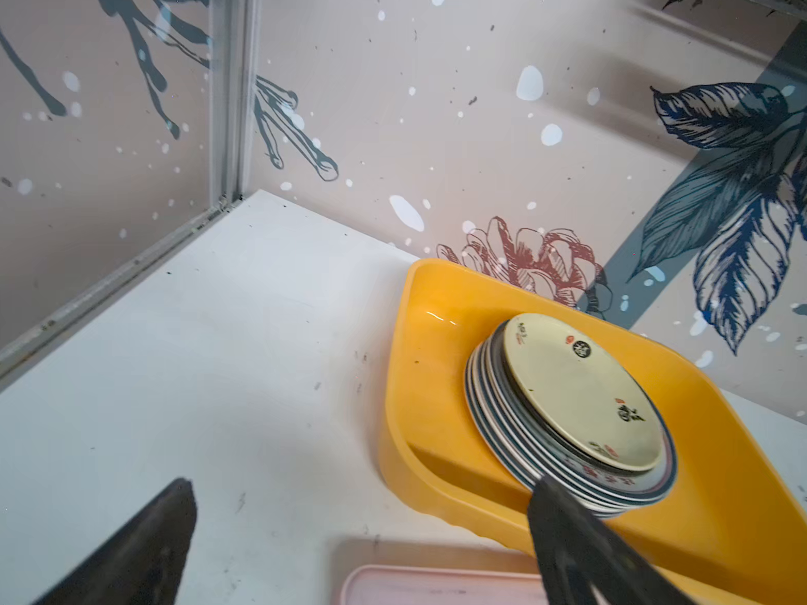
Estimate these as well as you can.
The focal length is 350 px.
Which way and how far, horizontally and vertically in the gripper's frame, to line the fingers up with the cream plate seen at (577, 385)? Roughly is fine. Aligning the claw with the cream plate seen at (577, 385) in gripper coordinates takes 22 cm to the right and 14 cm down.
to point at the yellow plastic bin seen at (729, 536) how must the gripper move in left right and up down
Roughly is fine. Go 33 cm to the right and 23 cm down.
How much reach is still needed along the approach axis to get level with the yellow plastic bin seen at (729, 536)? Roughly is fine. 12 cm along the approach axis.
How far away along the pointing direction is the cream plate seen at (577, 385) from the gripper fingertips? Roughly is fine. About 21 cm.
